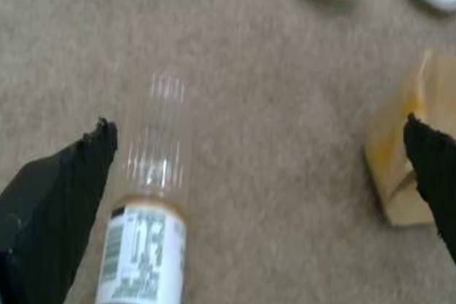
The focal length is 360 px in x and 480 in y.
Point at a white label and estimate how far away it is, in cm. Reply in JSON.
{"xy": [142, 272], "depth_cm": 21.0}
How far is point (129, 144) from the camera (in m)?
0.278
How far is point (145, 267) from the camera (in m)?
0.211
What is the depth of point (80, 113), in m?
0.296
